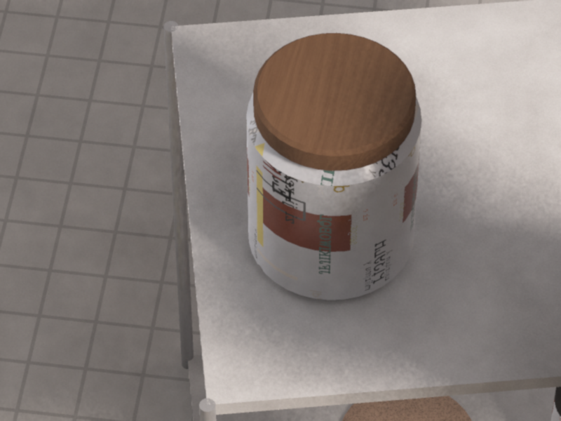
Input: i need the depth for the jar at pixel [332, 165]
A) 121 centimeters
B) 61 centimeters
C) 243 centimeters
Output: A) 121 centimeters
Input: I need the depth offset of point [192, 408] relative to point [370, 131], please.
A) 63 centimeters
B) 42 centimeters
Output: B) 42 centimeters
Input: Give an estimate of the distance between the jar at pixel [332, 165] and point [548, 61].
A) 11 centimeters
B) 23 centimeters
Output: B) 23 centimeters
